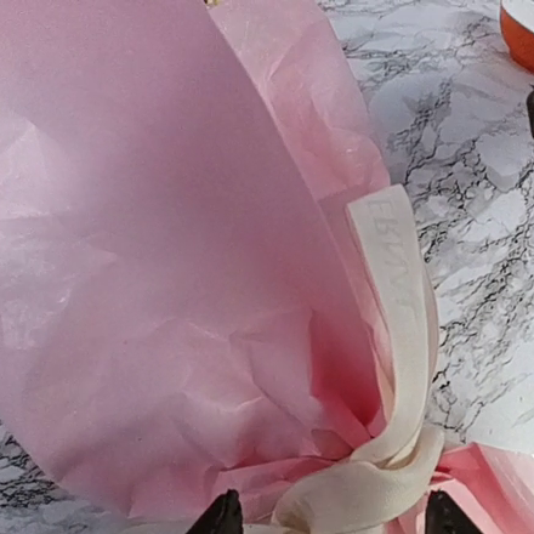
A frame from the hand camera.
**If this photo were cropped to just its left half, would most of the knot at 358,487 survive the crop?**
no

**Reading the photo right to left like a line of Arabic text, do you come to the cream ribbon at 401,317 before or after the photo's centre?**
before

